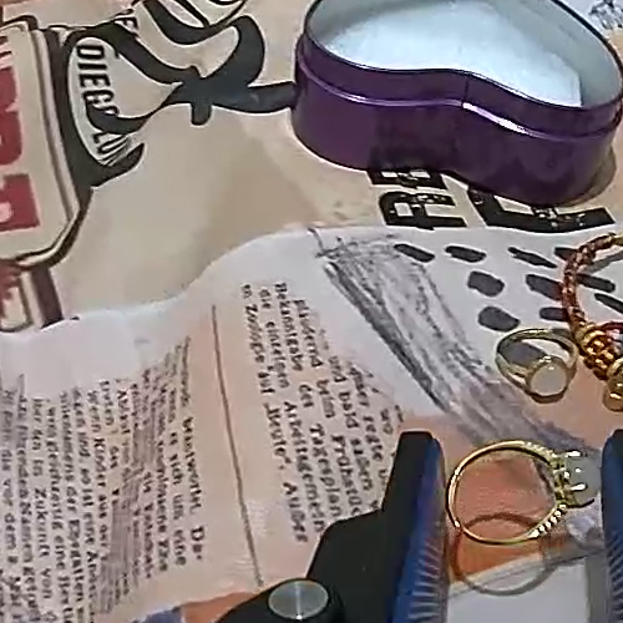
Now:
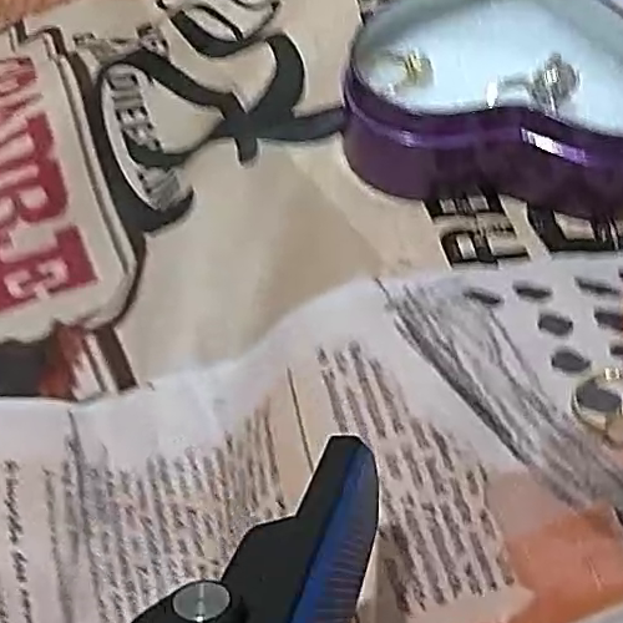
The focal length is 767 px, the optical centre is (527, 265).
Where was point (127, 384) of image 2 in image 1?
[53, 317]
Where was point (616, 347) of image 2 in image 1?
[546, 309]
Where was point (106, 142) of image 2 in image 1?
[66, 103]
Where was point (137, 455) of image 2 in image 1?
[53, 384]
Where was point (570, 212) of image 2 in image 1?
[510, 196]
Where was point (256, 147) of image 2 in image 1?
[209, 112]
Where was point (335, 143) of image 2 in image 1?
[284, 115]
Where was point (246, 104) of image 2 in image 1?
[205, 72]
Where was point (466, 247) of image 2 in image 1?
[403, 209]
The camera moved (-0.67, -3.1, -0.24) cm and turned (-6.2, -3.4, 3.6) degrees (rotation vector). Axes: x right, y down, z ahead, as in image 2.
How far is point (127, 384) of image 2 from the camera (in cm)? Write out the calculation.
In image 1: (53, 317)
Lens distortion: too large to triangulate
Depth ≈ 19.0 cm
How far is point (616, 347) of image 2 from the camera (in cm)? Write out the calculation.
In image 1: (546, 309)
Lens distortion: small
Without the rotation = (546, 309) rotated by (6.2, 3.4, -3.6) degrees = (592, 223)
Shift in y = 223 − 347 = -124 px
Pixels from centre = 223 − 265 = -42 px
Depth = (focal length × move down − pixels from centre × move ahead) ÷ shift = (767 × (-3.1) − (-42) × (-0.24)) ÷ (-124) = (-2377.7 − 10.08) ÷ (-124) = -2387.78 ÷ (-124) = 19.3 cm
